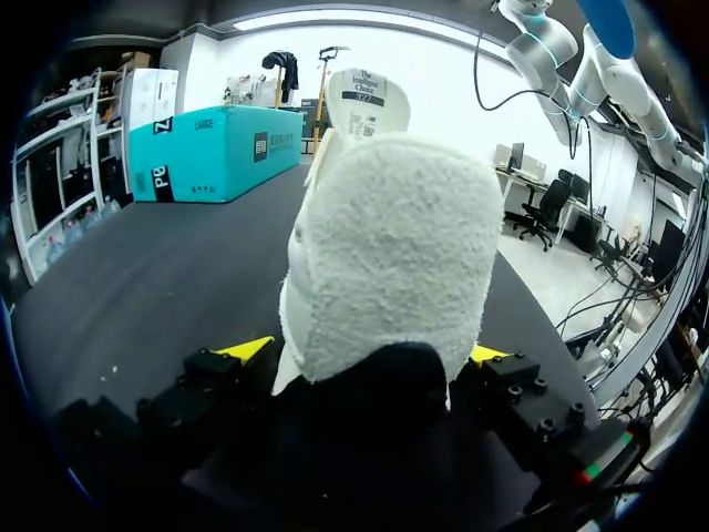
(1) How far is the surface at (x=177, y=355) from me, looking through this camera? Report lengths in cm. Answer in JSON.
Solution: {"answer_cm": 10.1}
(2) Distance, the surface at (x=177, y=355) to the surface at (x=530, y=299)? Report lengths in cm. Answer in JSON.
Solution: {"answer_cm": 30.8}
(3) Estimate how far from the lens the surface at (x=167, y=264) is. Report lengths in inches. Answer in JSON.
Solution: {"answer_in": 6.7}
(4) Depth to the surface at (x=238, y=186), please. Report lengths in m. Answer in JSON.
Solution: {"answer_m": 0.337}
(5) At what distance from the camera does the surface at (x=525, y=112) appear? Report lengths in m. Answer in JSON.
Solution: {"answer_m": 2.327}
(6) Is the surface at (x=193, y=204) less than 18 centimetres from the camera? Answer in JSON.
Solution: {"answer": false}
